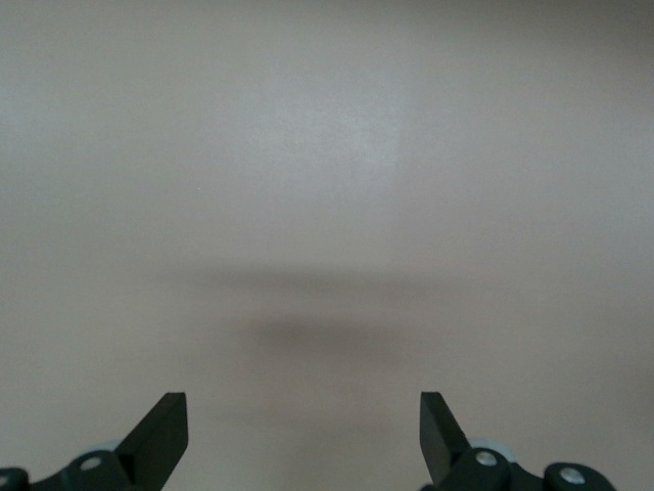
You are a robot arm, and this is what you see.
Q1. What's the depth of pixel (x=100, y=50) in this frame?
A1. ~19.5 in

Q2. What's the depth of pixel (x=209, y=380) in this frame?
A2. ~22.2 in

Q3. What's the depth of pixel (x=325, y=377) in this frame?
A3. ~22.2 in

